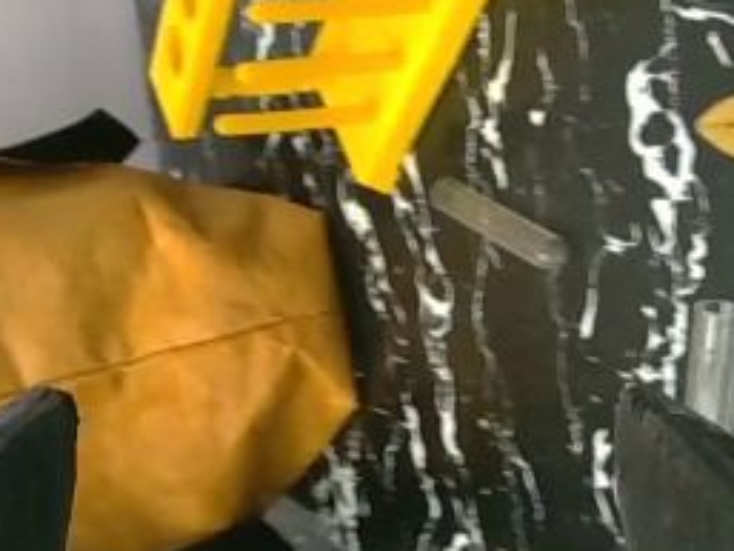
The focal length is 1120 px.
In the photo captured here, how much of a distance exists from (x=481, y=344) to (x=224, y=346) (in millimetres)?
151

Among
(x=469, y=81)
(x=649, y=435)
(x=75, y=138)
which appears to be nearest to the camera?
(x=649, y=435)

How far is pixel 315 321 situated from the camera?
55.1cm

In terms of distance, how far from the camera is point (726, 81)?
0.314 m

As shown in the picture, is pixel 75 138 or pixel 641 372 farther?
pixel 75 138

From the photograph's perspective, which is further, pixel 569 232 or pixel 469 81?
pixel 469 81

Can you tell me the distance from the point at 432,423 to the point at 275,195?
0.605ft

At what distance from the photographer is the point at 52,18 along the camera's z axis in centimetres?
84.5

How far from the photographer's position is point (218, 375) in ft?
1.811

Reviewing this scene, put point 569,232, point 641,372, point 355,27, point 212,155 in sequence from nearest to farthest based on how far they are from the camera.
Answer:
1. point 641,372
2. point 569,232
3. point 355,27
4. point 212,155

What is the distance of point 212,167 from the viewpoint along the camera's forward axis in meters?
0.714

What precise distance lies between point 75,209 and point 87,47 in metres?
0.320

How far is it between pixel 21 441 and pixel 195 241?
0.437 m

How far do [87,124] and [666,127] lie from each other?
0.423m

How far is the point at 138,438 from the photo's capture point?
22.53 inches

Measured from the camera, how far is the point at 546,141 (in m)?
0.393

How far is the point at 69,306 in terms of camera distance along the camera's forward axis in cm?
56.6

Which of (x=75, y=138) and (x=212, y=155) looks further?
(x=212, y=155)

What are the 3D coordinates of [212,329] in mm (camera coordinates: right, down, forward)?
(-76, 27, 549)

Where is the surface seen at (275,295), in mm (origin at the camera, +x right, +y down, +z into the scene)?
(-45, 10, 548)

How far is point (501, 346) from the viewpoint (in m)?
0.440

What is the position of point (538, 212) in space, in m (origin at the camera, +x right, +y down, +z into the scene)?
(0.062, -0.023, 0.405)

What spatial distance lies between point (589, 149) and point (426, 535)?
22.4 centimetres
